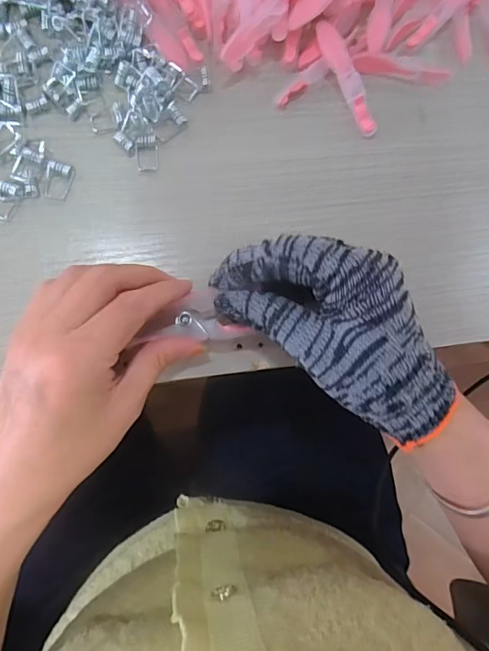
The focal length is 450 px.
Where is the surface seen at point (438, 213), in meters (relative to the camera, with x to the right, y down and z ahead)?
(0.132, -0.077, 0.309)

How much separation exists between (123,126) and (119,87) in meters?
0.026

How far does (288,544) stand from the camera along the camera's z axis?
1.032ft

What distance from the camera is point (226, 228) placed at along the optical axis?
11.50 inches

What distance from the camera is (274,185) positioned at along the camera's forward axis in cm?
29.7

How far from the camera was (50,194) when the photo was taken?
0.905 feet

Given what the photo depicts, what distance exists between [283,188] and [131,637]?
0.271 metres

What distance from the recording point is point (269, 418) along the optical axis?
49.4cm

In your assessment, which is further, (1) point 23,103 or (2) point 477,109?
(2) point 477,109

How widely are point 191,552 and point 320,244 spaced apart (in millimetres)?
221

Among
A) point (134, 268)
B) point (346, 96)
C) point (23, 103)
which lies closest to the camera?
point (134, 268)

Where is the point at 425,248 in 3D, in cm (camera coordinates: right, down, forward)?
(12.4, -5.3, 30.9)

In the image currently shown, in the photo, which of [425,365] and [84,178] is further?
[84,178]

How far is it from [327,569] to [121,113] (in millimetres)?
304

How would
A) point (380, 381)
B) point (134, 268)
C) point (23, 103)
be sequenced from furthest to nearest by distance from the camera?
1. point (23, 103)
2. point (134, 268)
3. point (380, 381)

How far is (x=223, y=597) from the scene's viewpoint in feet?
0.820

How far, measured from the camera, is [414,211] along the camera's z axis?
0.306 metres

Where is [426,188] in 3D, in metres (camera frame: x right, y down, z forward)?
(0.125, -0.094, 0.310)

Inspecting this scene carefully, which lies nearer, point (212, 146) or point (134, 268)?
point (134, 268)

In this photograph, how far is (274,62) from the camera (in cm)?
30.8

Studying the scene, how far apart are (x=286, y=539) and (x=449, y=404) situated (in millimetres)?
161

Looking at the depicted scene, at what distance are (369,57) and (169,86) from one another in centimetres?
13.8

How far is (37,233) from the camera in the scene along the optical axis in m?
0.273
